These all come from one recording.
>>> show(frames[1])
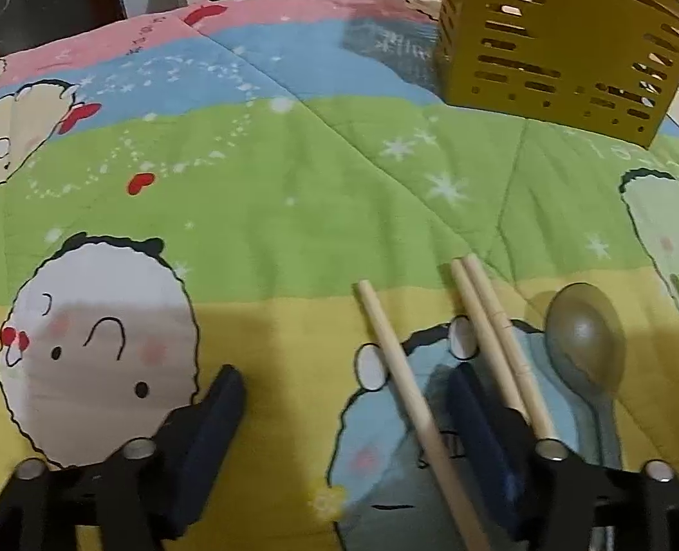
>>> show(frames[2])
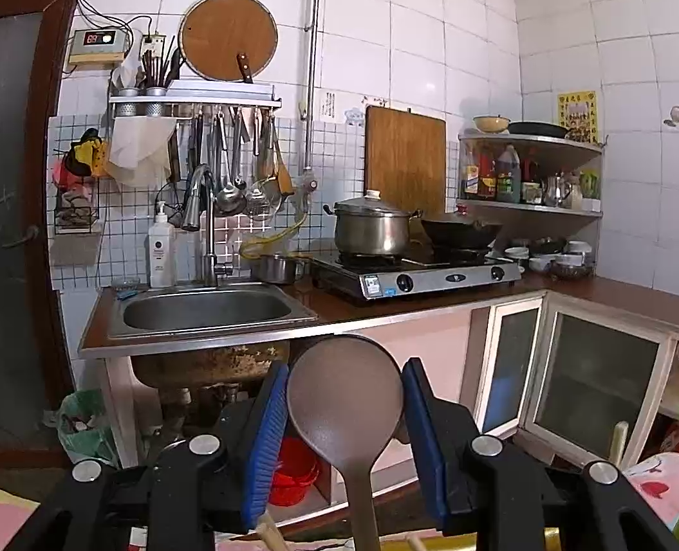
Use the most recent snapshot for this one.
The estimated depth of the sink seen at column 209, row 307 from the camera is 1.082 m.
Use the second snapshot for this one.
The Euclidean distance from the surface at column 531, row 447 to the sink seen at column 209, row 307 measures 1.436 m.
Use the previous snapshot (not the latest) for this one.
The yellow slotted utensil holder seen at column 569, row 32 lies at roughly 0.156 m from the camera.
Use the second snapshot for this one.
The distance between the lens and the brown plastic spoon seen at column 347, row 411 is 0.106 m.
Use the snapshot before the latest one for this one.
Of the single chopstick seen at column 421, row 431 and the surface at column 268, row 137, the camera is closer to the single chopstick seen at column 421, row 431.
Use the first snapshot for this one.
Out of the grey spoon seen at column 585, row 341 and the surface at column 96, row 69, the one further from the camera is the surface at column 96, row 69.
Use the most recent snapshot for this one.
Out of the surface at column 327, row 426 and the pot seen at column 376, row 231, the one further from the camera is the pot seen at column 376, row 231.
